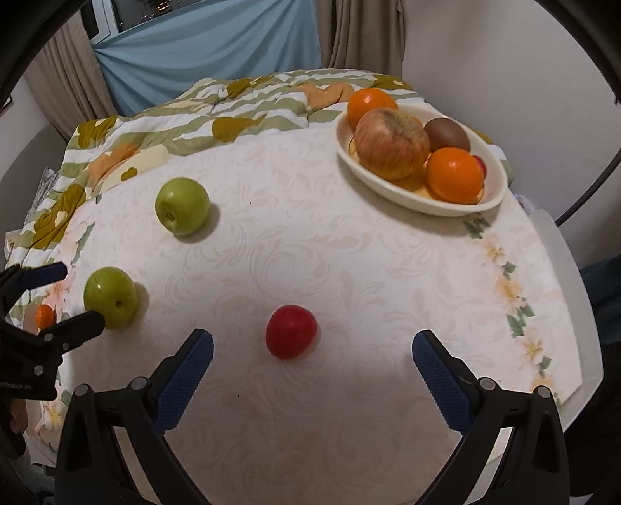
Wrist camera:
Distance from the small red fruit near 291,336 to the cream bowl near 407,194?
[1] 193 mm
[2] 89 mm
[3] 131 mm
[3] 131 mm
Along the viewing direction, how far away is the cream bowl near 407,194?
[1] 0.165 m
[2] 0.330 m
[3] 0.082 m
[1] 0.165 m
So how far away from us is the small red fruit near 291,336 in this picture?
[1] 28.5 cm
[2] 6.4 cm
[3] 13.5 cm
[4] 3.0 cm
[3] 13.5 cm
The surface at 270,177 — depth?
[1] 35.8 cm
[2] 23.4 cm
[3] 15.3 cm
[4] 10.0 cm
[2] 23.4 cm
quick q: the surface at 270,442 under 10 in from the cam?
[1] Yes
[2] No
[1] Yes
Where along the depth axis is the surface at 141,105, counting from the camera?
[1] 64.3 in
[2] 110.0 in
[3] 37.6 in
[3] 37.6 in
